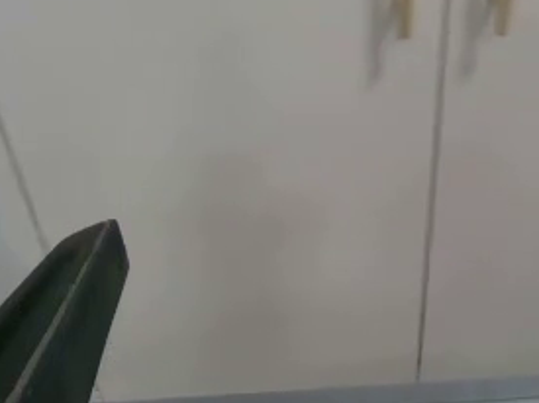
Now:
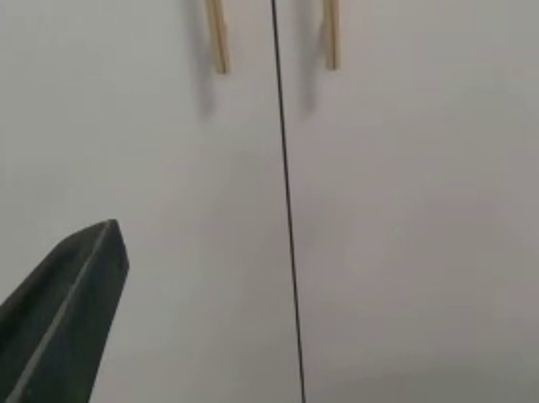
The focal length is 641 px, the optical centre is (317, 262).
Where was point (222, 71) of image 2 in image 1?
[402, 37]
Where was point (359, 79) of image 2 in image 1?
[517, 45]
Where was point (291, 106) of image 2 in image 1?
[452, 69]
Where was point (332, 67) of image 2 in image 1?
[499, 33]
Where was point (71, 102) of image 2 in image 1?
[257, 63]
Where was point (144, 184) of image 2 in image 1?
[308, 142]
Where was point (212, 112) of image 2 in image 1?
[381, 74]
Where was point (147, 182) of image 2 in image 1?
[312, 141]
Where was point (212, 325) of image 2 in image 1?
[347, 281]
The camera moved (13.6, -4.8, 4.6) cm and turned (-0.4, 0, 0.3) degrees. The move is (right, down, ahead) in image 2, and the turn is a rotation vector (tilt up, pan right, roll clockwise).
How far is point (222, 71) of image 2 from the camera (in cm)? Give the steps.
In image 1: (402, 37)
Lens distortion: small
With the camera's turn undone = (402, 37) rotated by (0.4, 0, -0.3) degrees = (401, 32)
Shift in x = 401 - 222 = 179 px
Pixels from centre = 401 - 317 = 84 px
Depth = (focal length * move right - pixels from centre * move ahead) / shift = (641 * 13.6 - 84 * 4.6) / 179 = (8717.6 - 386.4) / 179 = 8331.2 / 179 = 46.5 cm
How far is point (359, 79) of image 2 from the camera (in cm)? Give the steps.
In image 1: (517, 45)
Lens distortion: small
With the camera's turn undone = (517, 45) rotated by (0.4, 0, -0.3) degrees = (516, 39)
Shift in x = 516 - 359 = 157 px
Pixels from centre = 516 - 317 = 199 px
Depth = (focal length * move right - pixels from centre * move ahead) / shift = (641 * 13.6 - 199 * 4.6) / 157 = (8717.6 - 915.4) / 157 = 7802.2 / 157 = 49.7 cm
